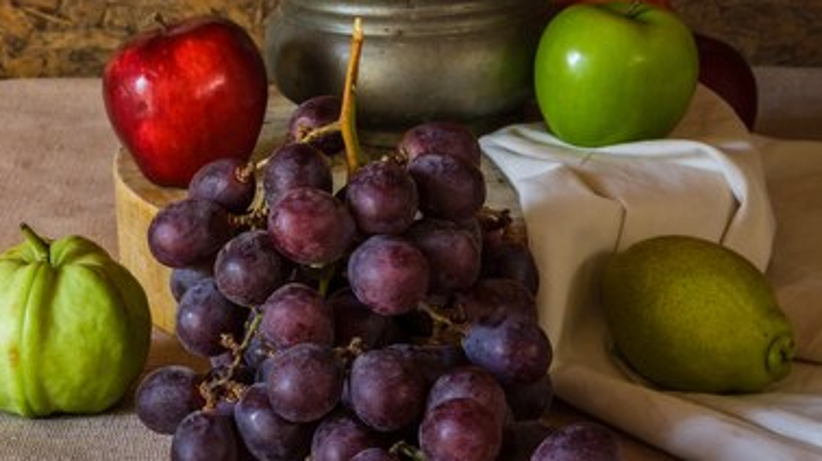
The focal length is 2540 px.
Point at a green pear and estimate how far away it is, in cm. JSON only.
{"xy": [694, 316], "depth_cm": 101.1}
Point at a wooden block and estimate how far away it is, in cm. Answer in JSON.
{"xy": [153, 198], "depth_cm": 110.4}
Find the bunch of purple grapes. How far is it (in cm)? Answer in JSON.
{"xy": [372, 359], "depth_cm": 90.8}
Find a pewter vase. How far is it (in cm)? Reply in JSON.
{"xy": [409, 9], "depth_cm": 111.4}
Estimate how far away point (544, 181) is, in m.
1.066
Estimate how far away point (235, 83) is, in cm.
109.9
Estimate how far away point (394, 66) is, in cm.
111.4
